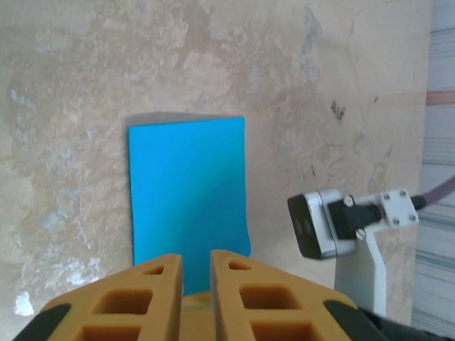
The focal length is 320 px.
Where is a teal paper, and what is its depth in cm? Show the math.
Position in the image: (188, 165)
Edge pixels: (186, 122), (194, 292)
Size in pixels = sqrt((194 - 186)**2 + (292 - 122)**2) = 170 px
Physical size ~ 11.1 cm
Depth = focal length * physical size / size in pixels = 320 * 11.1 / 170 = 20.9 cm
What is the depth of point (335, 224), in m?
0.183
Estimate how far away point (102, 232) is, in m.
0.166
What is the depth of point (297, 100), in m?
0.279
